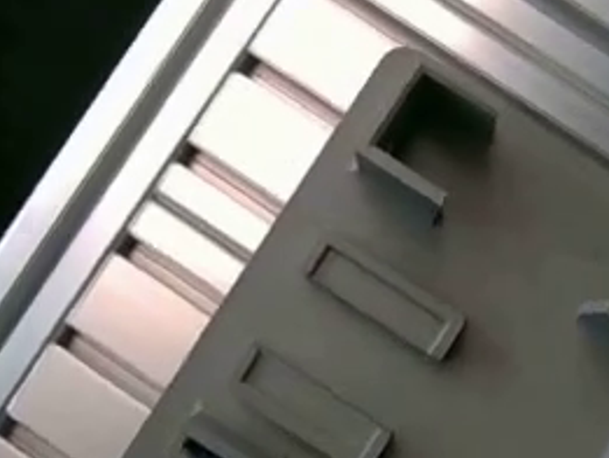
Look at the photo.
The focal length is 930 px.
What's the as-the-crow-flies distance from the point at (155, 164) to the grey tray at (556, 389)? Roughly is fine. -> 165 mm.
Distance of the point at (101, 251) from the lens? Roughly is fine. -> 343 mm.
the point at (5, 22) vs the point at (591, 122), which is further away -> The point at (5, 22).
